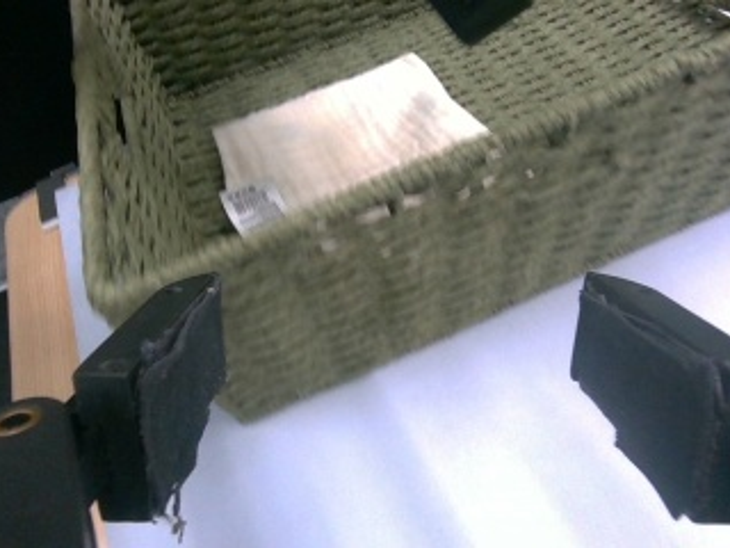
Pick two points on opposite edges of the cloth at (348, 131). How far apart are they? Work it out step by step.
Physical size ~ 13.5 cm
Opposite edges: (226, 184), (447, 90)
Size in the image = sqrt((447 - 226)**2 + (184 - 90)**2) = 240 px
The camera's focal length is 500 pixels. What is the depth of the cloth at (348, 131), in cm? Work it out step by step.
Depth = focal length * physical size / size in the image = 500 * 13.5 / 240 = 28.1 cm
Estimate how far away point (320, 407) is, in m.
0.227
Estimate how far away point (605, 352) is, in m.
0.084
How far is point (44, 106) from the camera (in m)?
0.994
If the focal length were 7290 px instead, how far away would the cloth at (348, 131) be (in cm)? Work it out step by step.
Depth = focal length * physical size / size in the image = 7290 * 13.5 / 240 = 410.1 cm
